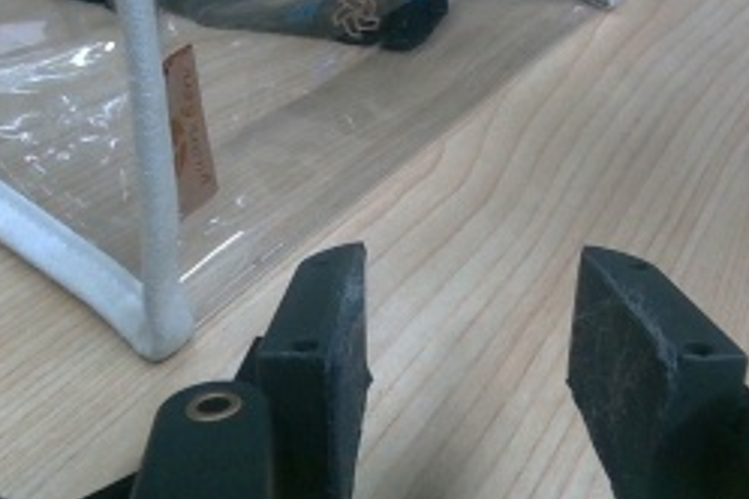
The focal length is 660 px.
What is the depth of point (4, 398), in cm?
12.7
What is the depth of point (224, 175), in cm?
17.6
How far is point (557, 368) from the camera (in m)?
0.155
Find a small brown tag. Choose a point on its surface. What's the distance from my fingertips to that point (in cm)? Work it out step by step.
Where the fingertips would meet: pixel (467, 323), depth ≈ 11.4 cm
Small brown tag: pixel (194, 151), depth ≈ 16.1 cm
Ahead = object depth - fingertip depth = 16.1 - 11.4 = 4.7 cm
Right of the fingertips ≈ -6.3 cm
Down from the fingertips ≈ -3.9 cm
Straight-line distance = √(ahead² + right² + down²) = √(4.7² + (-6.3)² + (-3.9)²) = 8.8 cm
